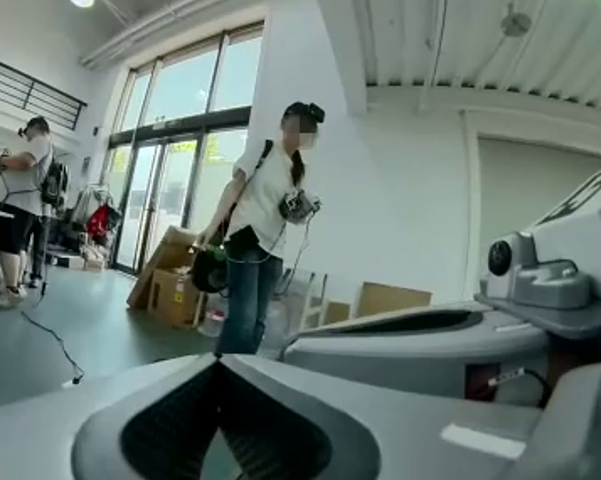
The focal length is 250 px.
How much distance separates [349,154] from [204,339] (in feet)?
7.243

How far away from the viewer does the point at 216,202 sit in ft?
10.513

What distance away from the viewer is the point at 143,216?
3.498 metres

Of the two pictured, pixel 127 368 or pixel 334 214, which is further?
pixel 334 214

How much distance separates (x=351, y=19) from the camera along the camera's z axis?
55.86 inches

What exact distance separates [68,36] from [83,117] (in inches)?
81.64

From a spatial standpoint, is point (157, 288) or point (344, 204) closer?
point (157, 288)

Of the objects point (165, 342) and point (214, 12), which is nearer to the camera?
point (165, 342)

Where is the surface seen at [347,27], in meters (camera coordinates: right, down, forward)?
(0.420, -1.430, 1.495)

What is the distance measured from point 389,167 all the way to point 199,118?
274.6 centimetres

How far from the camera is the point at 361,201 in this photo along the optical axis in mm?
2493

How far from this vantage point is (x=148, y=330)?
1.733 meters

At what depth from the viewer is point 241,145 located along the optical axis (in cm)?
322.1

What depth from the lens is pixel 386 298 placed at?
2.270 m

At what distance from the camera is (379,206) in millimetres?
2450

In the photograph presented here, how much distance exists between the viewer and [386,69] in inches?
86.50

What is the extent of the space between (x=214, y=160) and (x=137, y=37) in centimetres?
344.4

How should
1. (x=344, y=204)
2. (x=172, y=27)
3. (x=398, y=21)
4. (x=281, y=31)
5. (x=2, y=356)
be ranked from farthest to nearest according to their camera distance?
(x=172, y=27)
(x=281, y=31)
(x=344, y=204)
(x=398, y=21)
(x=2, y=356)

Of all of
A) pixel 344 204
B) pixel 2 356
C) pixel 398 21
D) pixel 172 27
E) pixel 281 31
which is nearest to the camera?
pixel 2 356

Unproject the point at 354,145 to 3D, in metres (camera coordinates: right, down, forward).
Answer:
(0.569, -0.933, 2.551)

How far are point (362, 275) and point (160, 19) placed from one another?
5293 millimetres

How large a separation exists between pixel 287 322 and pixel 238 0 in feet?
15.717

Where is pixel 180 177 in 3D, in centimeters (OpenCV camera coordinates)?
(-175.7, -95.6, 344.4)
